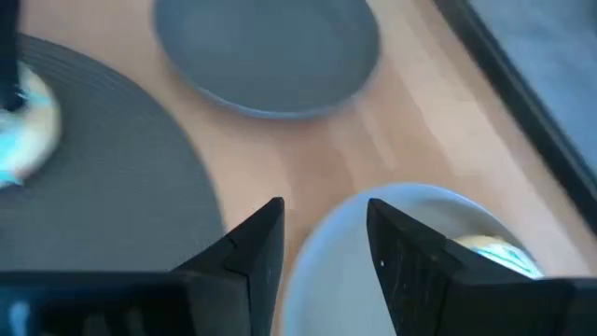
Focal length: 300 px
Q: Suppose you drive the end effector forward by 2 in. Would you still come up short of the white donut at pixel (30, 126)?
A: yes
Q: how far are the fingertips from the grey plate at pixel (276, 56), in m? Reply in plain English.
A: Straight-line range from the fingertips to the grey plate at pixel (276, 56): 0.194 m.
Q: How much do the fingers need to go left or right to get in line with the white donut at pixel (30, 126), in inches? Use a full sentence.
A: The side-to-side move that centers the gripper on the white donut at pixel (30, 126) is 6.6 in to the left.
